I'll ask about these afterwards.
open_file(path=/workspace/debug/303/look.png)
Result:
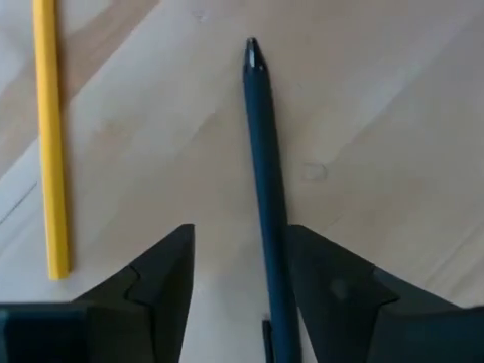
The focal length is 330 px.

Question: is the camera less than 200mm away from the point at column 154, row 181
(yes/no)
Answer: yes

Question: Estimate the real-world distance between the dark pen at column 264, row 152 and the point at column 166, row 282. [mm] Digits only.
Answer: 66

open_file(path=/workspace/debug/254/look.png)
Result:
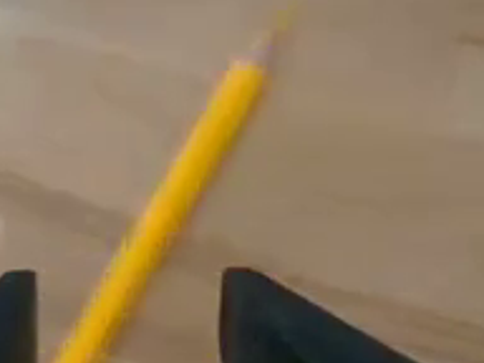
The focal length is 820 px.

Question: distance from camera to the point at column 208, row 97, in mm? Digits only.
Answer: 180

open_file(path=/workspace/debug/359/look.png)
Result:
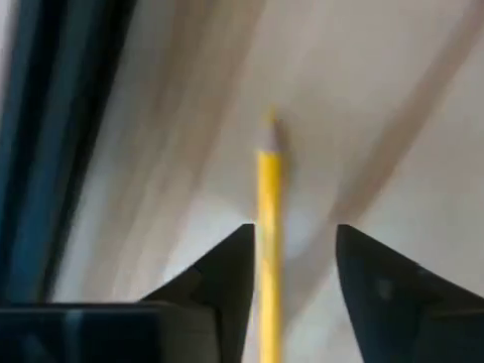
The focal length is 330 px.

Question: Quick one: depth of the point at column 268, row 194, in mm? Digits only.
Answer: 113

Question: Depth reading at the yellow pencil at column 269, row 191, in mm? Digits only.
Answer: 113

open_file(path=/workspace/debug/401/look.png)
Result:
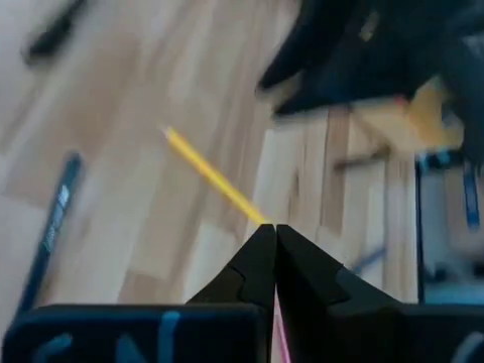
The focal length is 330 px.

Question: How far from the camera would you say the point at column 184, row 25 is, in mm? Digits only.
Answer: 291

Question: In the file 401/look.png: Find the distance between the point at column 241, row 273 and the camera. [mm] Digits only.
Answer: 69

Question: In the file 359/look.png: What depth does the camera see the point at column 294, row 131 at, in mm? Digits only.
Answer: 105

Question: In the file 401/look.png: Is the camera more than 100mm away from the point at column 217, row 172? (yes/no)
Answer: yes

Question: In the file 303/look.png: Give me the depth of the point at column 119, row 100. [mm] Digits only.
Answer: 119

